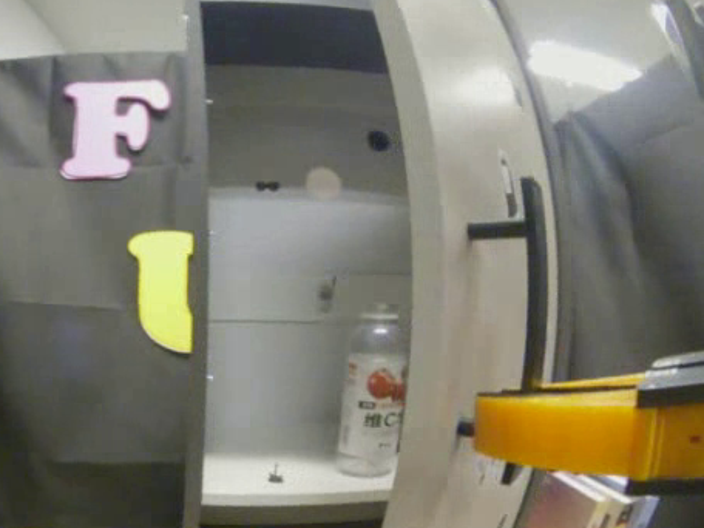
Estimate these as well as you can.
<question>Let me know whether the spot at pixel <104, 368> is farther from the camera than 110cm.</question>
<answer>nope</answer>
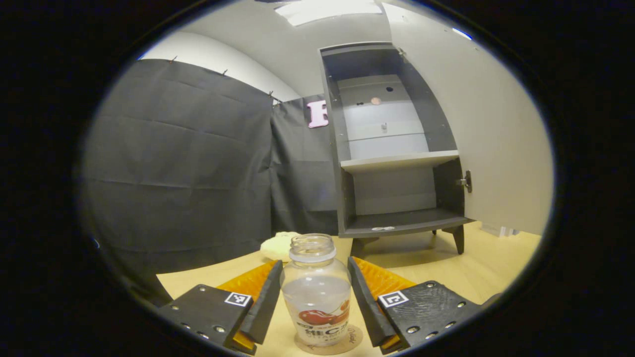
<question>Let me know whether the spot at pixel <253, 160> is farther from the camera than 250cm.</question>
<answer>nope</answer>
